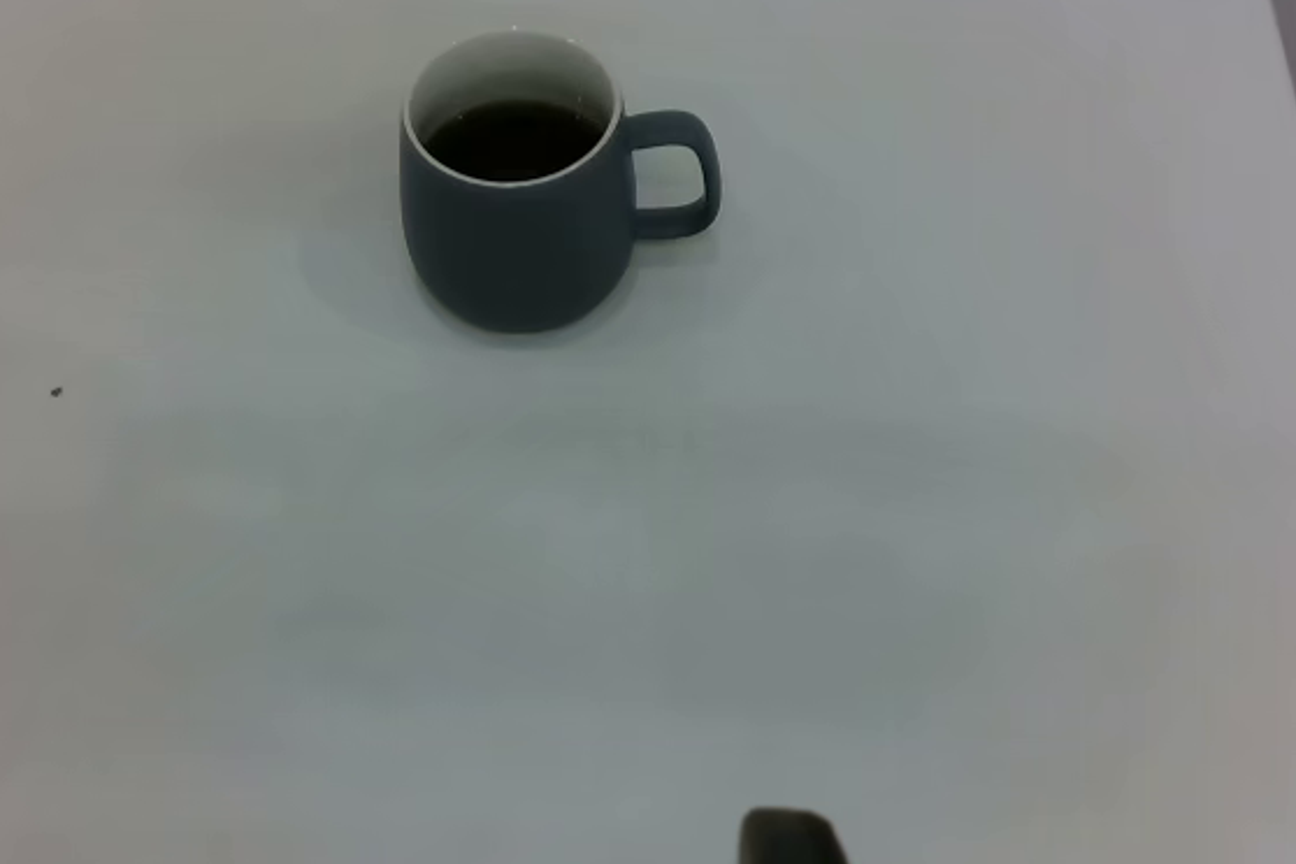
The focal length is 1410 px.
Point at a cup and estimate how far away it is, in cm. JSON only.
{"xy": [521, 252], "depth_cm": 52.8}
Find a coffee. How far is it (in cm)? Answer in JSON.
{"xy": [505, 142], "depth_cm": 57.0}
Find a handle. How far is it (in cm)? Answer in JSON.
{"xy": [665, 126], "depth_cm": 55.0}
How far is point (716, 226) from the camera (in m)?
0.604
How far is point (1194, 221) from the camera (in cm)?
60.7
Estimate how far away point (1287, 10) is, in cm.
67.8
